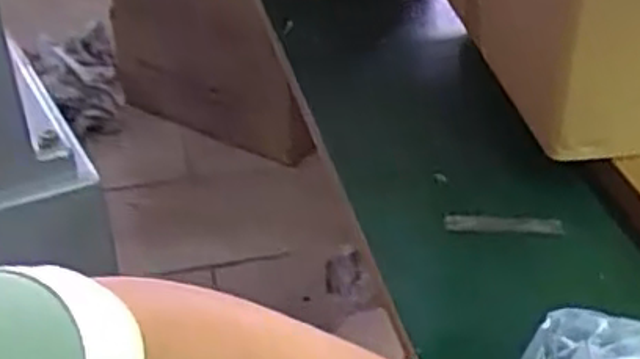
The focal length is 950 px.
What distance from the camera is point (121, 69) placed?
2042 millimetres

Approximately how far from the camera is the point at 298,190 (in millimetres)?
1760

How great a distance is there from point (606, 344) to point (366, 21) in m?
0.478

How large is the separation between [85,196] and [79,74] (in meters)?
1.112

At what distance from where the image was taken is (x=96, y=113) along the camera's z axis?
76.42 inches

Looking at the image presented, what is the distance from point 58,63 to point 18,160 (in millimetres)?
1122

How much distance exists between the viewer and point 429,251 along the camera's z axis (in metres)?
0.626

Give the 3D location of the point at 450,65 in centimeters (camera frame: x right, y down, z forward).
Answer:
(11.8, -10.3, 84.8)

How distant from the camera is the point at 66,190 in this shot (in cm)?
84.7

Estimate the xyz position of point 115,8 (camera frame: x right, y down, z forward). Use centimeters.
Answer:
(-40.5, -34.0, 196.3)

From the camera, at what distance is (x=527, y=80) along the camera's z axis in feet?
4.586

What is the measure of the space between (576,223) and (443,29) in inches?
12.13

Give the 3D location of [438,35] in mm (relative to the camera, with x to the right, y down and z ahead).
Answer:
(108, -131, 861)

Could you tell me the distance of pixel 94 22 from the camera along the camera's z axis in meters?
1.962

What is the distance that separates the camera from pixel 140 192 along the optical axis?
5.850 feet

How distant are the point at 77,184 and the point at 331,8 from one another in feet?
0.892

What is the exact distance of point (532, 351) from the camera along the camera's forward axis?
0.486m
